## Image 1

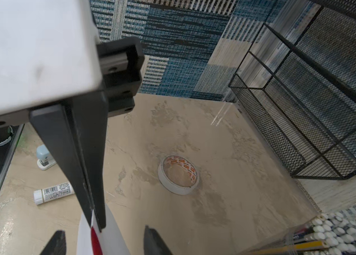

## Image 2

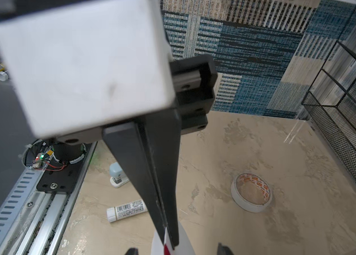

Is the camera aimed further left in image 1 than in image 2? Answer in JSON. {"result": "no"}
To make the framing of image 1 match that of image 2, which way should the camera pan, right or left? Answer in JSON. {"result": "left"}
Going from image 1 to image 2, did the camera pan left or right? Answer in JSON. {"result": "left"}
